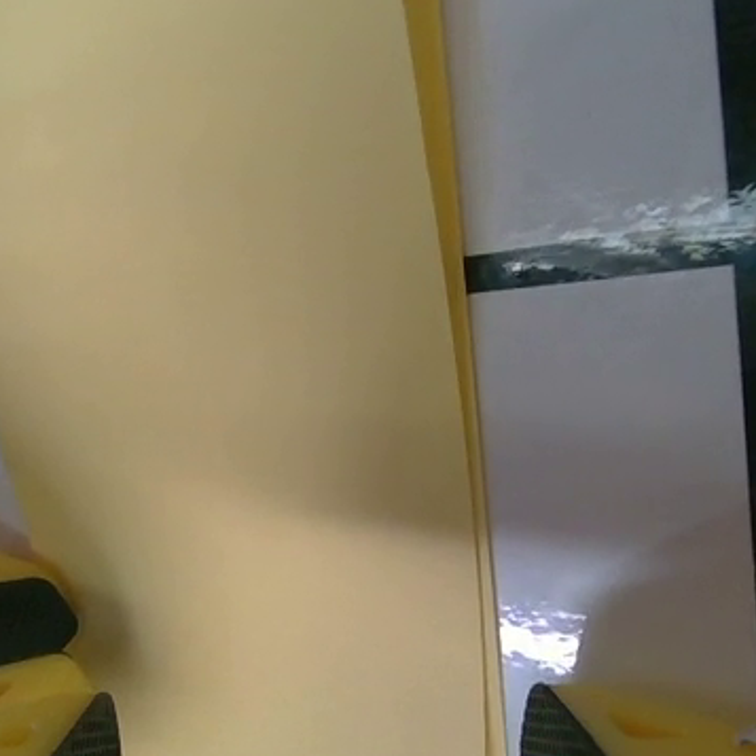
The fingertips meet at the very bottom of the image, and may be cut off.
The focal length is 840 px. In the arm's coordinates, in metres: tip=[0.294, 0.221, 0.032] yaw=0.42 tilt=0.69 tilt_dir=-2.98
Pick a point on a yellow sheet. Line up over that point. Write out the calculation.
Yellow sheet: pixel (155, 113)
Spot straight below the gripper: (422, 646)
Error right in the picture ≈ -0.040 m
Error up in the picture ≈ 0.067 m
Picture right, in the arm's axes = (cos(yaw), sin(yaw)) = (cos(0.42), sin(0.42)) = (0.913, 0.408)
Picture up, in the arm's axes = (-sin(yaw), cos(yaw)) = (-0.408, 0.913)
Move = error right · picture right + error up · picture up = -0.040 · (0.913, 0.408) + 0.067 · (-0.408, 0.913) = (-0.064, 0.045) m
Goal = tip + move = (0.294, 0.221) + (-0.064, 0.045) = (0.230, 0.266) m
Distance to move = √((-0.064)² + 0.045²) = 0.078 m
Lined up before moving (within 0.02 m)? 0.078 ≥ 0.02, so no
